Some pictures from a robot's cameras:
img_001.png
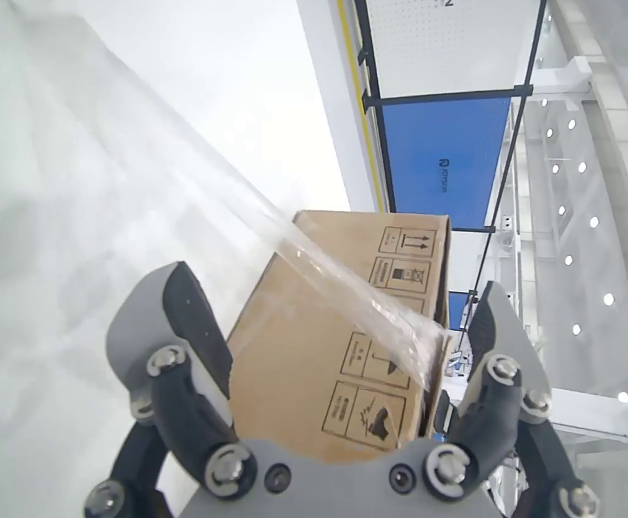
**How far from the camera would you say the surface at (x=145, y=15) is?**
roughly 18.1 centimeters

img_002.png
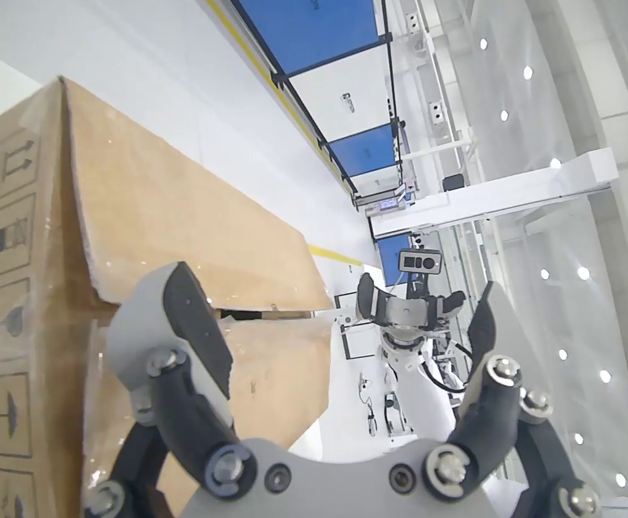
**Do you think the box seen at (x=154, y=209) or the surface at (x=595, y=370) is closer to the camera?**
the box seen at (x=154, y=209)

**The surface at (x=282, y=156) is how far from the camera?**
roughly 259.9 centimeters

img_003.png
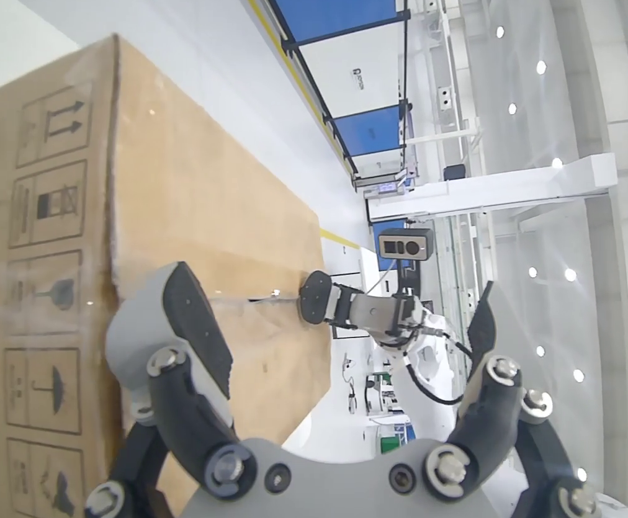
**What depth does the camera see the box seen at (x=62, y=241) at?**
roughly 12.3 centimeters

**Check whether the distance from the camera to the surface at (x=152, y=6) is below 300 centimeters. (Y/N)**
Y

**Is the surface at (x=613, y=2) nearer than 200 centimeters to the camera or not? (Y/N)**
N

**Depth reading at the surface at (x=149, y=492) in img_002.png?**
roughly 7.0 centimeters

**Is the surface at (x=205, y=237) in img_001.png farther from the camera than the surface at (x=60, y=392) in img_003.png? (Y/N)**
Y

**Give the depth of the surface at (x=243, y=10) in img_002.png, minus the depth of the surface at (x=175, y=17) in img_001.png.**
189.3 centimeters

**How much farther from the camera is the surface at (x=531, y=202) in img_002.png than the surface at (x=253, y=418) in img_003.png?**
458.1 centimeters

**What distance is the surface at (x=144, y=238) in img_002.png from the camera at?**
roughly 16.5 centimeters

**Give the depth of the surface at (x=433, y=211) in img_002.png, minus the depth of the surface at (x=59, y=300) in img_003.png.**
548.7 centimeters

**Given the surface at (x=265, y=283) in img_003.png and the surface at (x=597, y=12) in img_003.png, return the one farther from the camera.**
the surface at (x=597, y=12) in img_003.png

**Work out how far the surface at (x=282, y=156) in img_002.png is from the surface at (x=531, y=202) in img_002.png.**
roughly 456.3 centimeters

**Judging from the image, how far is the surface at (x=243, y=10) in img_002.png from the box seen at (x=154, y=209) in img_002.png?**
roughly 259.4 centimeters

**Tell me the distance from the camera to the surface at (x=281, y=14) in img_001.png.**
roughly 30.0 centimeters

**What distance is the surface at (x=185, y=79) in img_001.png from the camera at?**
roughly 21.2 centimeters

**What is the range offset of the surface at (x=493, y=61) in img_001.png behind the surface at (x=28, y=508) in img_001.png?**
roughly 161.3 centimeters

